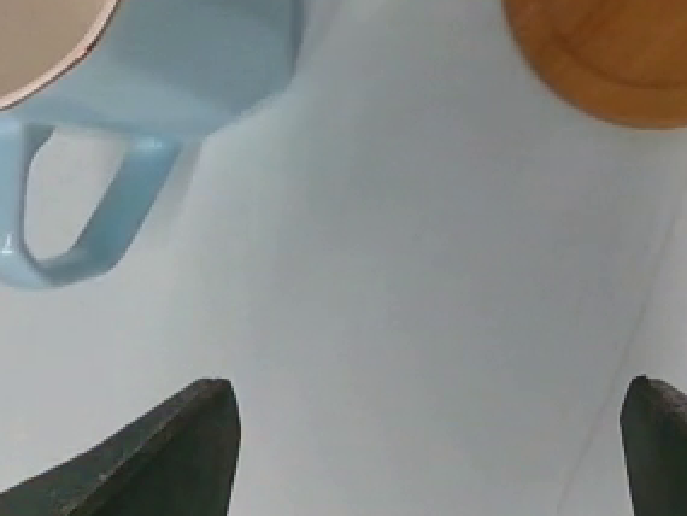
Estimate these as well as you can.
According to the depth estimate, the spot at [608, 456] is 0.26 metres from the camera.
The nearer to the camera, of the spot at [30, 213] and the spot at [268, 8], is the spot at [268, 8].
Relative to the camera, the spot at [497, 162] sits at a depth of 0.27 metres.
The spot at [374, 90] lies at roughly 0.28 metres from the camera.
